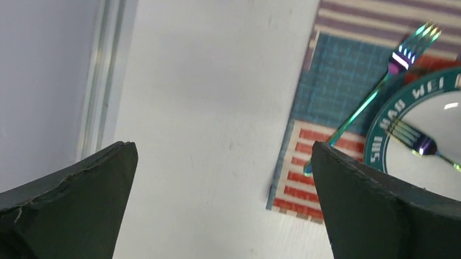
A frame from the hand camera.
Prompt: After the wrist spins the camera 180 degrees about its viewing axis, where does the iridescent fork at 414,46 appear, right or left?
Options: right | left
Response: left

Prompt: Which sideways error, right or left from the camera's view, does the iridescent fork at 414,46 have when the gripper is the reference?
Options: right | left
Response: right

